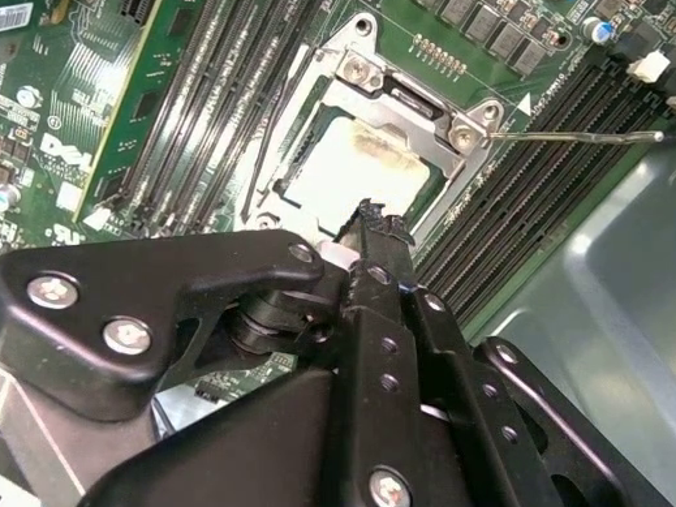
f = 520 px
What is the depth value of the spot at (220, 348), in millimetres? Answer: 104 mm
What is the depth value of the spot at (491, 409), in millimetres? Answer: 88 mm
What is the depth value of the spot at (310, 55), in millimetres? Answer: 181 mm
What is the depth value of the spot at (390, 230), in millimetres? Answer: 159 mm
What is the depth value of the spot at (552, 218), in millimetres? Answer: 211 mm
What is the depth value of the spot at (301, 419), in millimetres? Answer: 75 mm
